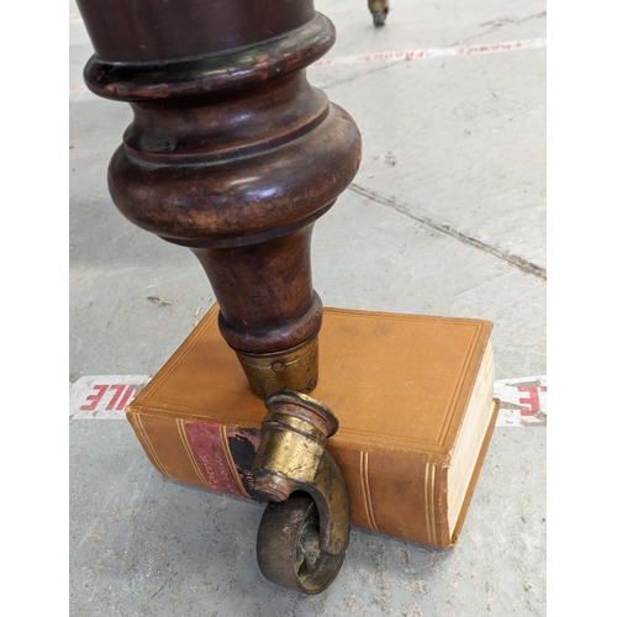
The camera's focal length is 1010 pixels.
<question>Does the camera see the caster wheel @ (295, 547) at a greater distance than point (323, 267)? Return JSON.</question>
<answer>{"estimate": false}</answer>
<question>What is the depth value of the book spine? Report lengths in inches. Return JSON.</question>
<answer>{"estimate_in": 25.3}</answer>
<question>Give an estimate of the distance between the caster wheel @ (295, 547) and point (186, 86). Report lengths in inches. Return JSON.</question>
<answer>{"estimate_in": 10.8}</answer>
